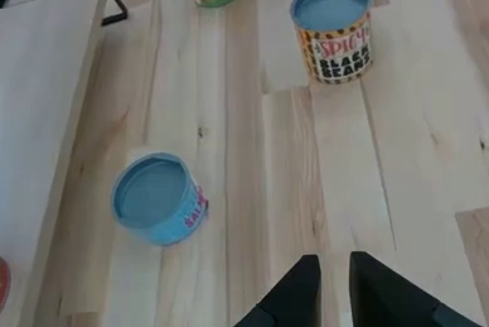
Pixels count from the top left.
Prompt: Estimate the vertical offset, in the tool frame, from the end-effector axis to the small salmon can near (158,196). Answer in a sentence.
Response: In the gripper's own frame, the vertical correction needed to align with the small salmon can near (158,196) is 4.9 cm down.

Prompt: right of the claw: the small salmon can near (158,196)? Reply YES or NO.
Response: NO.

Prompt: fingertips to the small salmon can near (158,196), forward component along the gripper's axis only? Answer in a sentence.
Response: In the gripper's forward direction, the gap from the tips to the small salmon can near (158,196) measures 20.0 cm.

